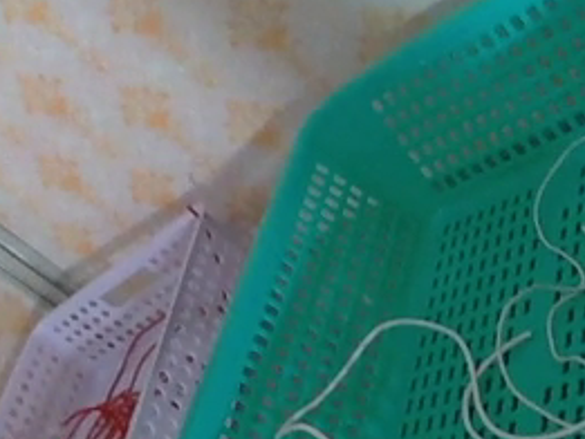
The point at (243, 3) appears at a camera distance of 24 in.
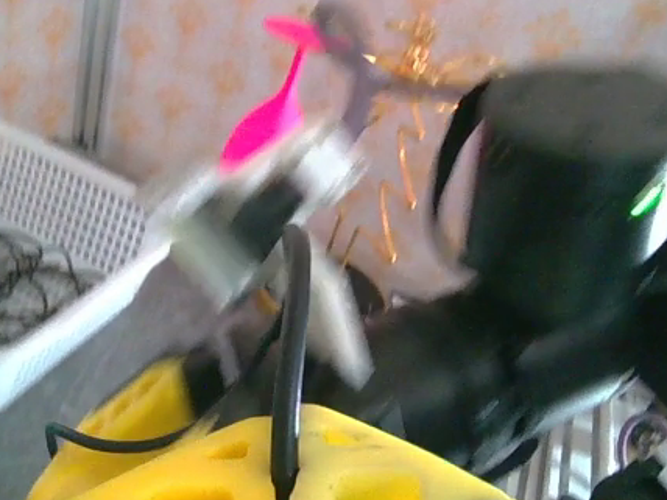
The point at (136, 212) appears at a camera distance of 24 in.
